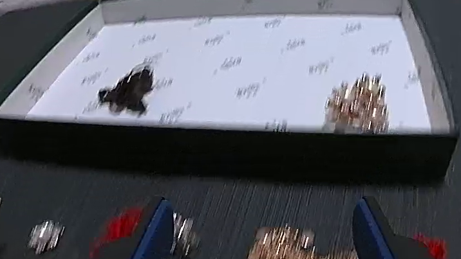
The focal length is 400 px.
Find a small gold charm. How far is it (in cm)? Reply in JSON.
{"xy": [355, 108], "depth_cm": 25.2}
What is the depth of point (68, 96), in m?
0.319
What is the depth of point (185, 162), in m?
0.236
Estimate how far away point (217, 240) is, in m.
0.200
